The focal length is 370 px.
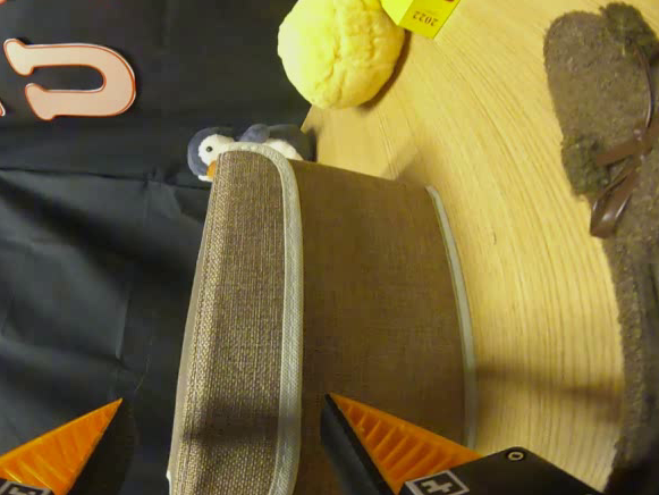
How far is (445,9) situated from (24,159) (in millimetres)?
1230

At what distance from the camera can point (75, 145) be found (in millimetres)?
832

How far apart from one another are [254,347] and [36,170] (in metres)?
1.264

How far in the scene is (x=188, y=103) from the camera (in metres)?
0.735

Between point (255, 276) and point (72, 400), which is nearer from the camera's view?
point (255, 276)

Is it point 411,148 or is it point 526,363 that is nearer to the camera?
point 526,363

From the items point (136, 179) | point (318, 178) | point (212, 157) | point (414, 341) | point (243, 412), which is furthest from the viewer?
point (136, 179)

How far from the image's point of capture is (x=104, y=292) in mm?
861

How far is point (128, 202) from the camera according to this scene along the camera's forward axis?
982mm

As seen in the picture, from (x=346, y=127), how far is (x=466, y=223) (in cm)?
29.9

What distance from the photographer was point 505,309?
0.706ft

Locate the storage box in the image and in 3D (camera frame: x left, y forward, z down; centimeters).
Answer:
(330, 327), at (-0.2, 19.8, 4.9)

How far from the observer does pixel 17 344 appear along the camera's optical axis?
2.283 feet

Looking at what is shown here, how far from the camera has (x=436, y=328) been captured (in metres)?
0.229

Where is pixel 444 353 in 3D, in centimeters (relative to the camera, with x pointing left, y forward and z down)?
(-7.7, 22.3, 7.5)

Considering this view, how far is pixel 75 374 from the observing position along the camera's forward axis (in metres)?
0.730

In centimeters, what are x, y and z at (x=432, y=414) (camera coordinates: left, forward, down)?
(-6.9, 19.8, 11.2)

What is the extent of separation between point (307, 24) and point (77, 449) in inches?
16.20
